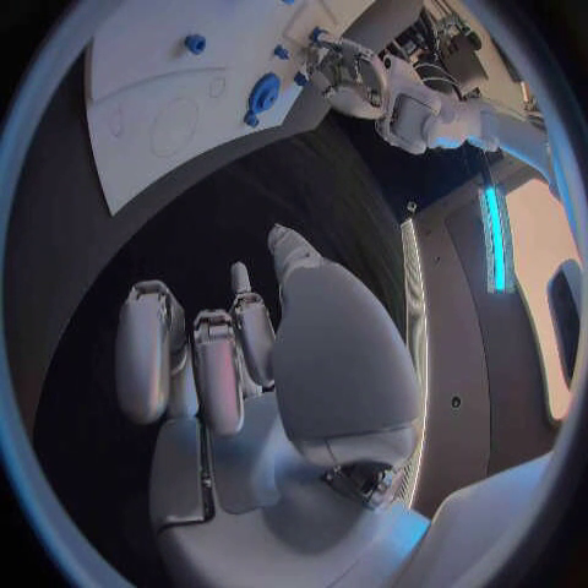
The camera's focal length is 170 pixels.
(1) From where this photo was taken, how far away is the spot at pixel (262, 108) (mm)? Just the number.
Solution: 203
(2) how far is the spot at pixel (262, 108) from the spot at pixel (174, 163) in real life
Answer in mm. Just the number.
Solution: 157
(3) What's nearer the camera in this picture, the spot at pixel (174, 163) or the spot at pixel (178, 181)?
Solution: spot at pixel (174, 163)
